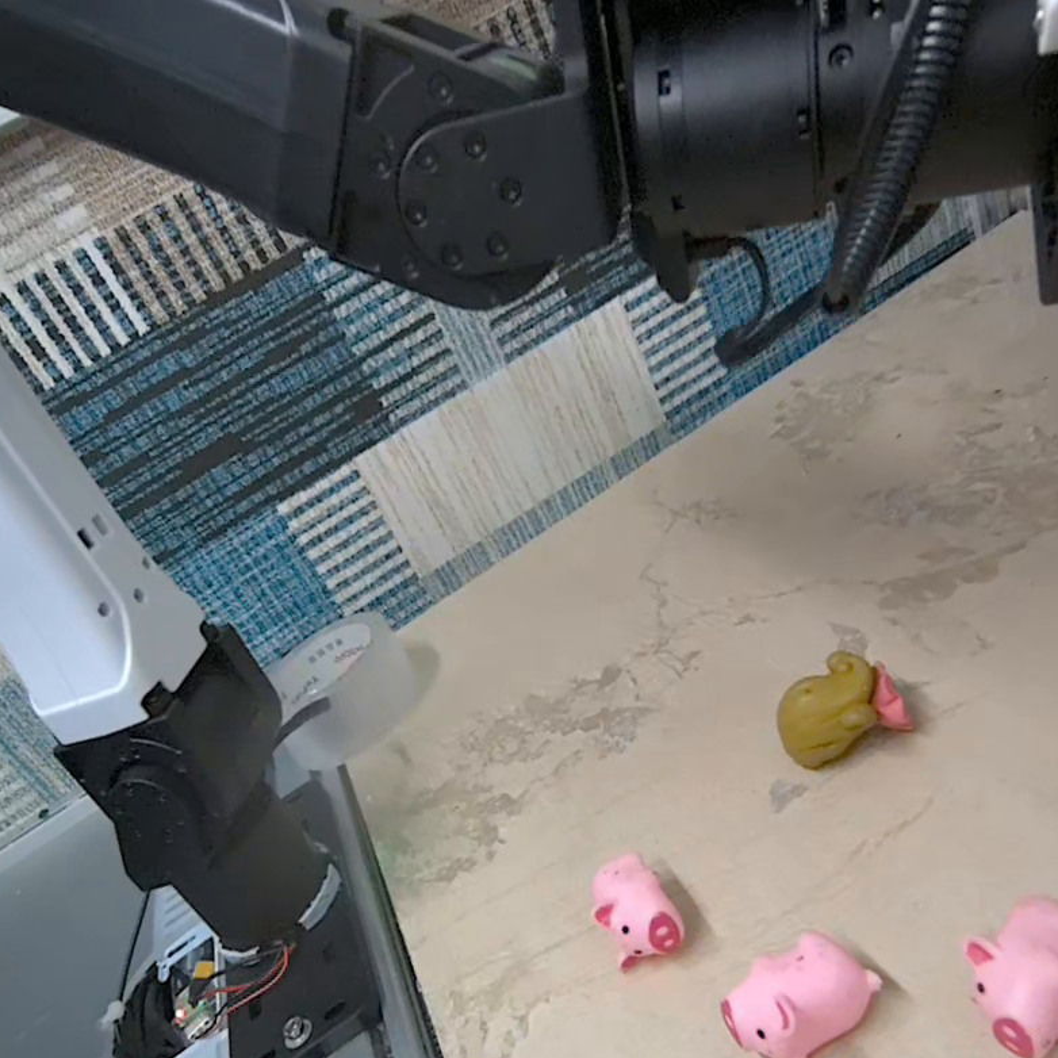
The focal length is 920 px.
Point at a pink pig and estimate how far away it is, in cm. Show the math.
Location: (798, 1005)
Opposite edges: (761, 1053), (839, 946)
Apparent size = √((839 - 761)² + (1053 - 946)²) = 132 px
Actual size ≈ 4.1 cm
Depth = focal length × actual size / apparent size = 920 × 4.1 / 132 = 28.6 cm
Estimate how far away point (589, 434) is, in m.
0.79
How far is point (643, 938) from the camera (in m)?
0.35
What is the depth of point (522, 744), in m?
0.51
